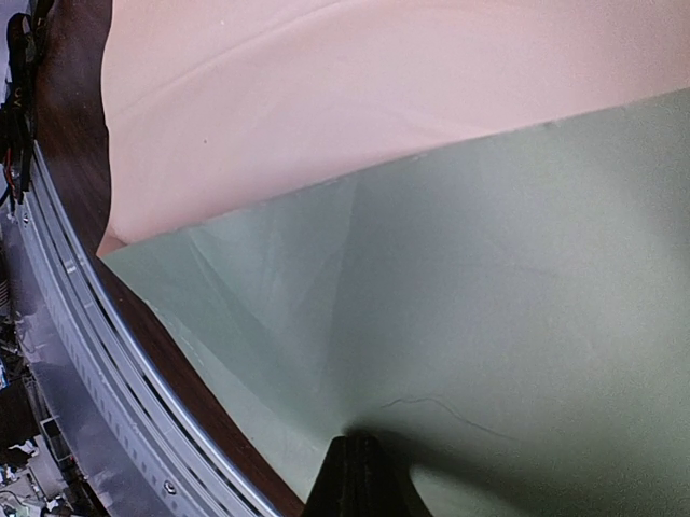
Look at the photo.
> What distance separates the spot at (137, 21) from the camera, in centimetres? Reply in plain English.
As far as I can tell, the spot at (137, 21) is 11.8 centimetres from the camera.
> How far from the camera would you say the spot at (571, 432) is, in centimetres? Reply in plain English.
In this image, the depth of the spot at (571, 432) is roughly 5.8 centimetres.
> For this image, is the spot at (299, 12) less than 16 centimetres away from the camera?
yes
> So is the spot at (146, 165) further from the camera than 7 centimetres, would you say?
yes
